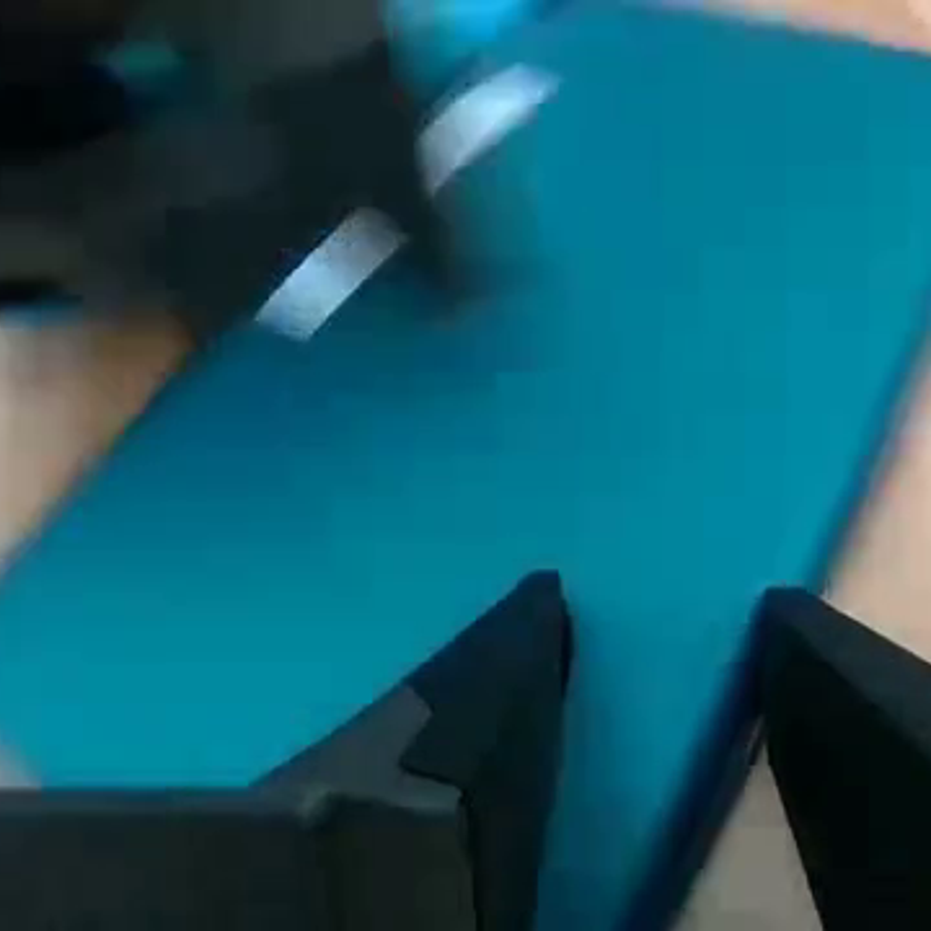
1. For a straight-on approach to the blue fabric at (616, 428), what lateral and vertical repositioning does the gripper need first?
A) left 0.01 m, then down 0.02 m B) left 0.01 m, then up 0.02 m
B) left 0.01 m, then up 0.02 m
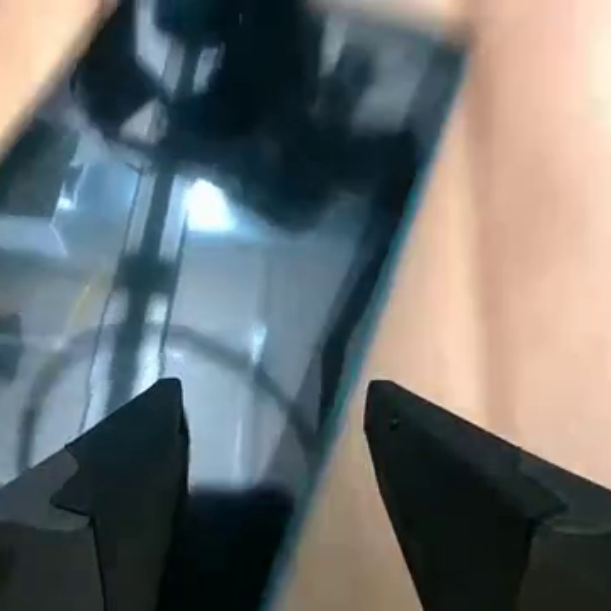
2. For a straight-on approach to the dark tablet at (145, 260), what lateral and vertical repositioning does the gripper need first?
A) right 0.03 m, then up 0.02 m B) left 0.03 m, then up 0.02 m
B) left 0.03 m, then up 0.02 m
